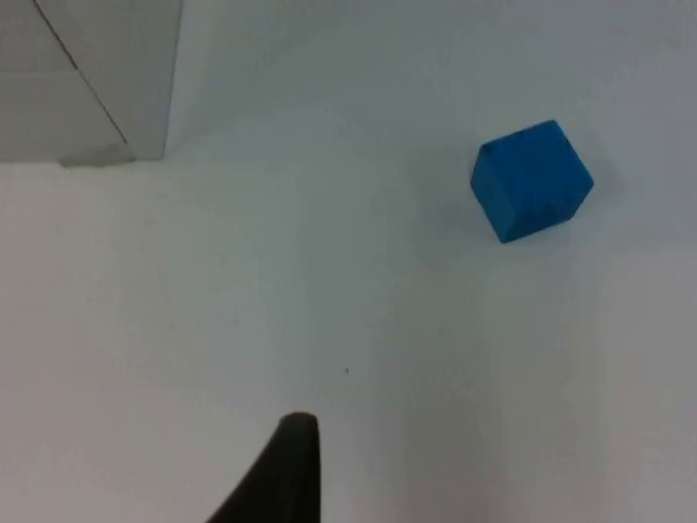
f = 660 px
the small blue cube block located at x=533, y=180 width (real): 6.9 centimeters
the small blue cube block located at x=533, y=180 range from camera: 38.8 centimeters
